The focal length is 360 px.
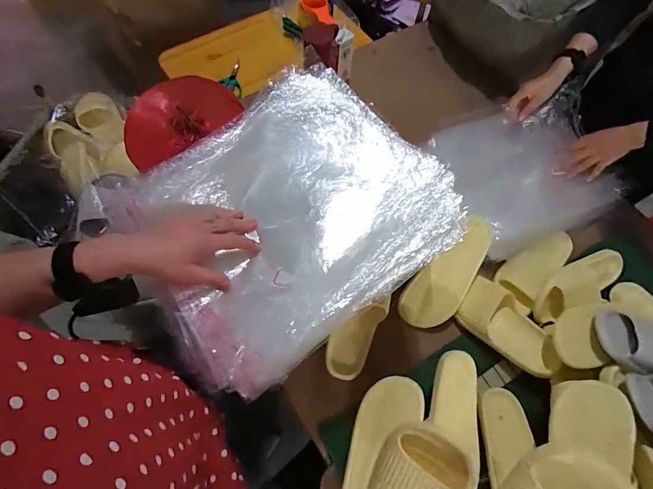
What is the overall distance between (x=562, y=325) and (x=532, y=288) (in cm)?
15.5

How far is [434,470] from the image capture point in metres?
0.413

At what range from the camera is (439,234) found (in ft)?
1.693

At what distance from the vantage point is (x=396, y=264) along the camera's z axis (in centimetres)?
50.1

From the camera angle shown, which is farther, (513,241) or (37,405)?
(513,241)

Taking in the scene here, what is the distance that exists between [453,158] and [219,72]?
0.745 metres

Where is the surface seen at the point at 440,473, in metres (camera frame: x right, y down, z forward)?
(0.130, 0.261, 0.408)

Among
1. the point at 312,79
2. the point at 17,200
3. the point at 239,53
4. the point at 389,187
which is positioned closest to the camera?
the point at 389,187

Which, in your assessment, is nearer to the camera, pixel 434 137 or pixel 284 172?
pixel 284 172

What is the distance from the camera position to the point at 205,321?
1.521ft

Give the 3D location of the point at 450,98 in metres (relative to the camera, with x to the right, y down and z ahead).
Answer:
(0.348, -0.409, 1.006)

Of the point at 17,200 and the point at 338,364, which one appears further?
the point at 17,200

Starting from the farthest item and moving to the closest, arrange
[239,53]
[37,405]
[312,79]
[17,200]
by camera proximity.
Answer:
[239,53] > [17,200] > [312,79] > [37,405]

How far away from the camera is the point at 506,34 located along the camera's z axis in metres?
0.989

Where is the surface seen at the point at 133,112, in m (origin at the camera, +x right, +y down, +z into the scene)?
(-0.425, -0.291, 0.788)

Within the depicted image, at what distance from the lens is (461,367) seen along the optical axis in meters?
0.597

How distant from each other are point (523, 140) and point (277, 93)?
677mm

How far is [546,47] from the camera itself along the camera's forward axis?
0.970m

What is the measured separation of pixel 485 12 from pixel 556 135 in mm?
405

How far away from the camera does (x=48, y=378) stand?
258 millimetres

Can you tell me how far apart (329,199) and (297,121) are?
148 millimetres

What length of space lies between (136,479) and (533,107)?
108.1 cm

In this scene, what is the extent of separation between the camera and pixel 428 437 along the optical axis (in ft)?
1.406
